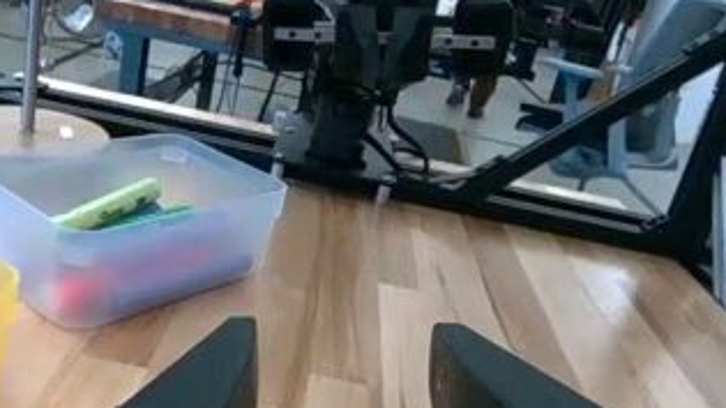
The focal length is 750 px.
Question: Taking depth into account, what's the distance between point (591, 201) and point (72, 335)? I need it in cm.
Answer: about 59.1 cm

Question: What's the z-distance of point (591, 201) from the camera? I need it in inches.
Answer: about 32.5 in

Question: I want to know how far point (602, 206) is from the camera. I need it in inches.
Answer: about 32.1 in

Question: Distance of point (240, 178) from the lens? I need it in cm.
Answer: about 54.3 cm

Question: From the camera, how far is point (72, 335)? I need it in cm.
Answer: about 40.2 cm

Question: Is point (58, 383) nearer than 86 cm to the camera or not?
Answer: yes

